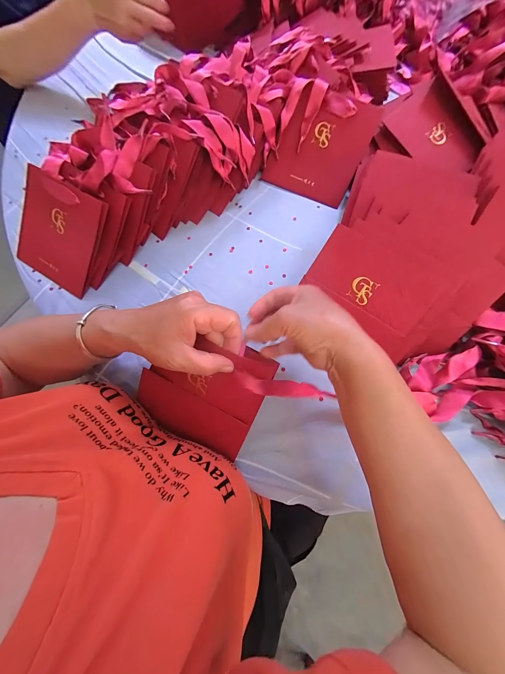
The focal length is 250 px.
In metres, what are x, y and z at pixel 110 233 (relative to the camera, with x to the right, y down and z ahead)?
(-0.205, -0.149, 0.364)

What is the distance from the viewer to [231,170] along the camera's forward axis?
15.00 inches

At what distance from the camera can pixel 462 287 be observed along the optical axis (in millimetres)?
287

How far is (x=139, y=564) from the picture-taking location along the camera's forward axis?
15.4 centimetres

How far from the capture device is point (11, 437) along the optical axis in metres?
0.19

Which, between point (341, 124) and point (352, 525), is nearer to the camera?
point (341, 124)

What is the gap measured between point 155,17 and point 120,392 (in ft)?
1.98

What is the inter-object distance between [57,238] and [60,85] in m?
0.44

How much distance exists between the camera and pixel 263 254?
38.5 cm

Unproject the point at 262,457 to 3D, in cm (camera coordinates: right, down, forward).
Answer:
(1.2, 14.1, 29.5)

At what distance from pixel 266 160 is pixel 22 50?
59.1 cm

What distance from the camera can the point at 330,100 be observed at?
37.5cm

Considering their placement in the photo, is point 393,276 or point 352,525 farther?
point 352,525

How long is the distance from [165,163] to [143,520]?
16.09 inches

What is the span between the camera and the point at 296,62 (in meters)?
0.42

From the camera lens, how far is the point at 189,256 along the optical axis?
1.267ft

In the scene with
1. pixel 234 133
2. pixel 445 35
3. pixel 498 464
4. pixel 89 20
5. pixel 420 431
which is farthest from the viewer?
pixel 445 35

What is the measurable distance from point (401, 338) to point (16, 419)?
1.233ft

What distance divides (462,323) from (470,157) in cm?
26.7

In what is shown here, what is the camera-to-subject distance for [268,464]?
0.957 ft

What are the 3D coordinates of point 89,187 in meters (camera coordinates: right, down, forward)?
(-0.212, -0.194, 0.328)

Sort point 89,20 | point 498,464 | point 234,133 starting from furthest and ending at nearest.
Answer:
point 89,20, point 234,133, point 498,464

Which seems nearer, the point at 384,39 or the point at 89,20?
the point at 89,20
